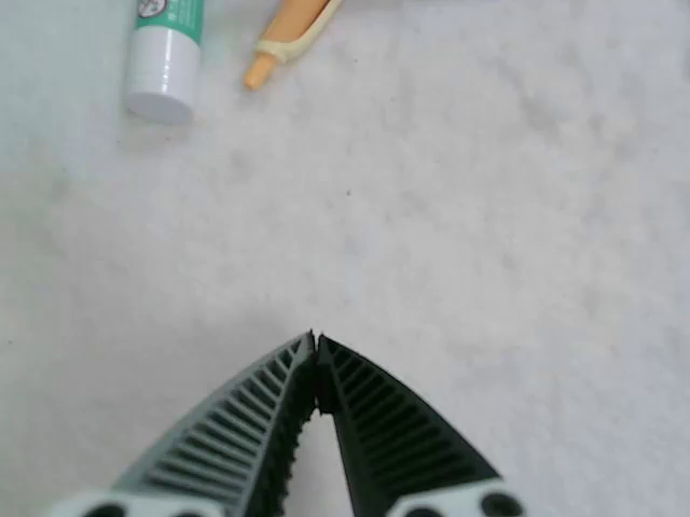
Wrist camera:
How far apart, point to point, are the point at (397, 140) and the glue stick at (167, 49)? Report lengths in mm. Just about 79 mm.
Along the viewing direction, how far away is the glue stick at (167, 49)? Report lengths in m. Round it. Close to 0.16 m.
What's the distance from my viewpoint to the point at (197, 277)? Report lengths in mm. The camera is 155 mm from the point at (197, 277).
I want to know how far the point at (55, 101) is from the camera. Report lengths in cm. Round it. Approximately 17 cm.
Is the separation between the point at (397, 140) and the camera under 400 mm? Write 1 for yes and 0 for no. 1
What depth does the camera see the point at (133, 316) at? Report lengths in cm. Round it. About 15 cm.
